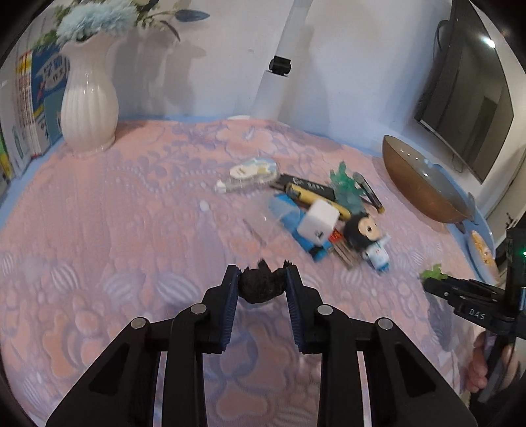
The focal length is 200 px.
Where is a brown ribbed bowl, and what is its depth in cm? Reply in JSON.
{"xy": [422, 184], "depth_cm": 24.9}
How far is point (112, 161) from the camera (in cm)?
19.1
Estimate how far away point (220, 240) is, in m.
0.17
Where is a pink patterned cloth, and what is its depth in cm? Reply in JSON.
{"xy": [125, 233], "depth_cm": 14.2}
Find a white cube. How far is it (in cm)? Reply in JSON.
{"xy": [316, 226], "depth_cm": 16.2}
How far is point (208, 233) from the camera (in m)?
0.17
